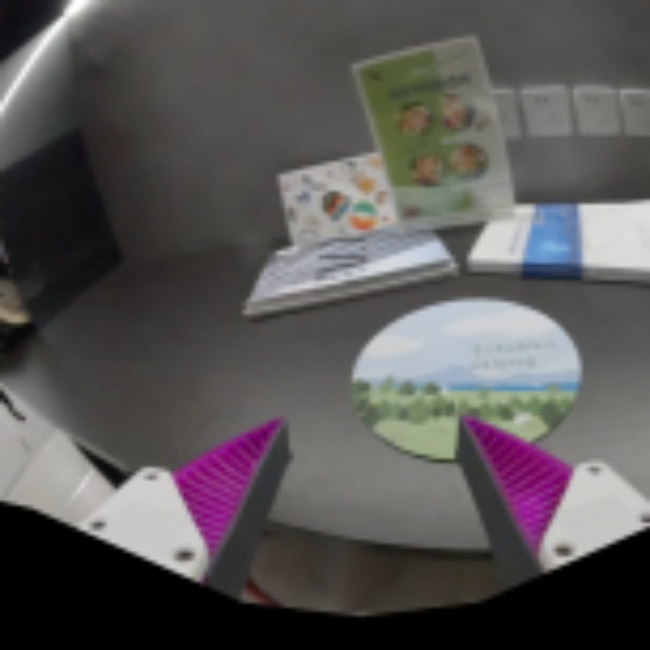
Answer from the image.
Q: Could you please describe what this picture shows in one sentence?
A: A gripper with two magenta-and-grey fingers reaches over a grey table holding an oval landscape mat, a green printed sign, a small patterned card and some stacks of printed material, with a row of white wall plates behind.
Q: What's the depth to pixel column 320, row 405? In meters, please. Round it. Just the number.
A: 0.35
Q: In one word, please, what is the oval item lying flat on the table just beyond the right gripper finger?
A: Mat
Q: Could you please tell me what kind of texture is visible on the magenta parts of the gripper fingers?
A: The magenta parts have a ribbed texture of parallel ridges.
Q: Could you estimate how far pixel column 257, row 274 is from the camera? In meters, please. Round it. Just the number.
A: 0.69
